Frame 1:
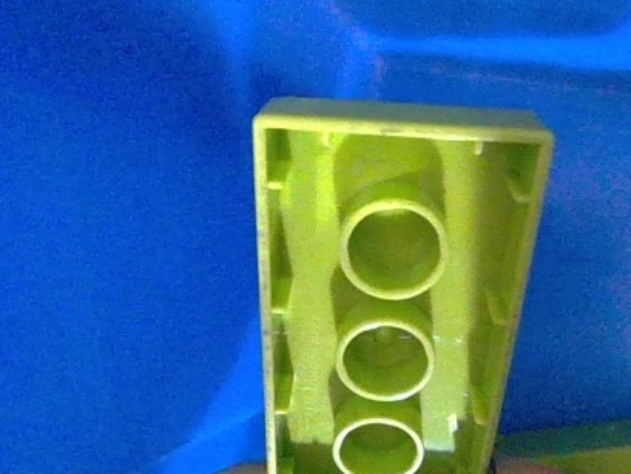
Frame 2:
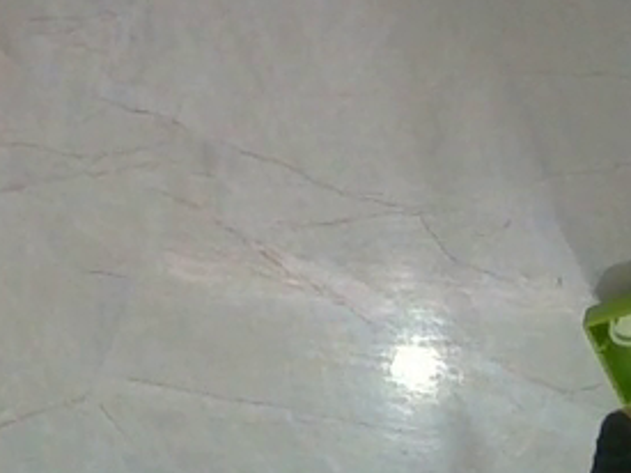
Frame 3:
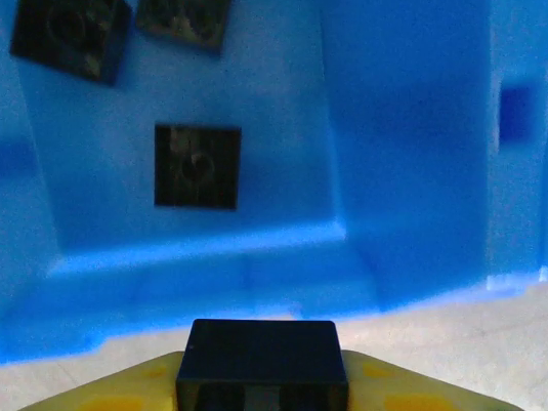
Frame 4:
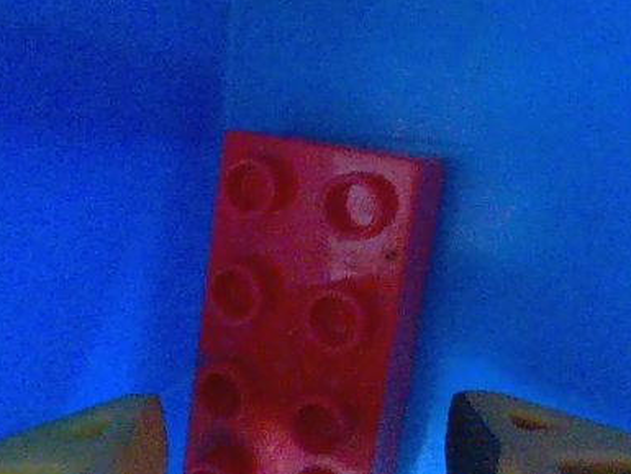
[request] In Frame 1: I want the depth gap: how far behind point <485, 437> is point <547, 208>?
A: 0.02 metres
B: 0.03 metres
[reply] B
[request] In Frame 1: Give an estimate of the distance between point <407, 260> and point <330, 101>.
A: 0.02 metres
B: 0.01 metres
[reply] A
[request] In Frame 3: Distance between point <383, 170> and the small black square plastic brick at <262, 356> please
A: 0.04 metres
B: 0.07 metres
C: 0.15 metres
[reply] B
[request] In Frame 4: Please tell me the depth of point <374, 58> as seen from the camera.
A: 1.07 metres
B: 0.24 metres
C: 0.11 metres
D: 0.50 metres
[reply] C
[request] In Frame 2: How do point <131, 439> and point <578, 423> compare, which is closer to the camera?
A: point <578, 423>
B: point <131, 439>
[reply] A
